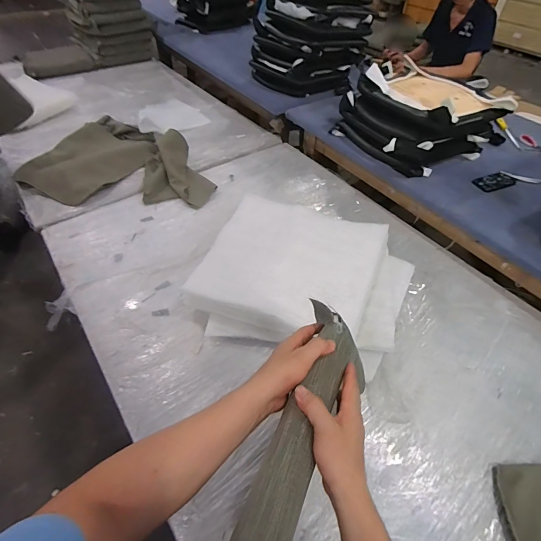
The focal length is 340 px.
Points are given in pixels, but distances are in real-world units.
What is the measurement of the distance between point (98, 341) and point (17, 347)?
0.971 metres

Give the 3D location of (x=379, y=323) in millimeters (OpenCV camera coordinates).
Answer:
(317, 155, 994)

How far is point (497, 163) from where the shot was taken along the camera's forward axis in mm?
1435

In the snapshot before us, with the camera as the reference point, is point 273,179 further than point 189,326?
Yes

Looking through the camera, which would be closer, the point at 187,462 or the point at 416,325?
the point at 187,462

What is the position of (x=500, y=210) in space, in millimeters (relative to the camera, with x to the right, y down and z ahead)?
(826, -217, 1231)

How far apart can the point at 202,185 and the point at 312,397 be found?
1247 millimetres

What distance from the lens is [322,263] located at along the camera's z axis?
103.0 centimetres

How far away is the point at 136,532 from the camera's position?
36.5cm

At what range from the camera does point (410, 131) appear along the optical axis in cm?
128.4

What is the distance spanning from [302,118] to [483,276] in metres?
1.130

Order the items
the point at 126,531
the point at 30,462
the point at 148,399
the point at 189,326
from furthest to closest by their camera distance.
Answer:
1. the point at 30,462
2. the point at 189,326
3. the point at 148,399
4. the point at 126,531

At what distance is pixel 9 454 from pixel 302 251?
1392mm

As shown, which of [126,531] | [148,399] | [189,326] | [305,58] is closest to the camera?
[126,531]

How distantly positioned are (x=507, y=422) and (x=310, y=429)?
2.354ft

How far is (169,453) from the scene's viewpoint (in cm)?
39.3

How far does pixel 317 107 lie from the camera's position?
1752mm

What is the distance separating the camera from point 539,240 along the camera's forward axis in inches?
44.27

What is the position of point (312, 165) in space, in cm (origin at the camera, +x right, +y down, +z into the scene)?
(20.0, -50.6, 165.1)

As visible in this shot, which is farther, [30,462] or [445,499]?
[30,462]

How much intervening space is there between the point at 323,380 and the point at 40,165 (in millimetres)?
1624

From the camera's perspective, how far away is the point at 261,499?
0.368 m

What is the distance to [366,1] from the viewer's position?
5.376ft
